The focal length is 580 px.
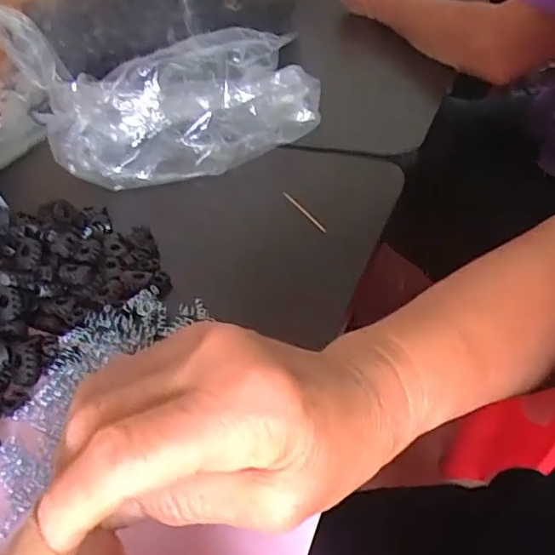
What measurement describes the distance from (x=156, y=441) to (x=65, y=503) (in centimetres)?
3.2

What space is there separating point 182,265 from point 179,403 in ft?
1.214

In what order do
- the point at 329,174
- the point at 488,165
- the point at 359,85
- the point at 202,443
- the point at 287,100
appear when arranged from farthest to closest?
the point at 488,165, the point at 359,85, the point at 287,100, the point at 329,174, the point at 202,443

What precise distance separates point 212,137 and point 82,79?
0.135m

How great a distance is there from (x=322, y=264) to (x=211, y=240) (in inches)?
4.13

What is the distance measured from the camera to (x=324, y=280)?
1.793 feet

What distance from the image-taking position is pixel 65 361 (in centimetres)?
32.0

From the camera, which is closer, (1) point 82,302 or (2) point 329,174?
(1) point 82,302

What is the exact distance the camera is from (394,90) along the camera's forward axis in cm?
70.8

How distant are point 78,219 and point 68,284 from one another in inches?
3.04

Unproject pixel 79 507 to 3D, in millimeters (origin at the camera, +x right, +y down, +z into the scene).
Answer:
(-57, 66, 164)

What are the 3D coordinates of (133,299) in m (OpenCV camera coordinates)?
(-0.089, 0.013, 0.356)

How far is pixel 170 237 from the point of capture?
517 mm

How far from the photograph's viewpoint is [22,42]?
0.573 m

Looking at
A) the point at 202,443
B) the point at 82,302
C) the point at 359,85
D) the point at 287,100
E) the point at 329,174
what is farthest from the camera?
the point at 359,85

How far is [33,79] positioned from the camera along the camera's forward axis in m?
0.591

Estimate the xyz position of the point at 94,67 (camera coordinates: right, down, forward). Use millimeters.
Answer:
(-192, -219, 601)

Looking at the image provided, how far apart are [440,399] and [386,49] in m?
0.594

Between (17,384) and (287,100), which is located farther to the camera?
(287,100)

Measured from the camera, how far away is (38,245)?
371 millimetres

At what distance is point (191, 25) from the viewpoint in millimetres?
551

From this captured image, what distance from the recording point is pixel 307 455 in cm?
18.1

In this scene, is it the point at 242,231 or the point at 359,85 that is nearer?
the point at 242,231
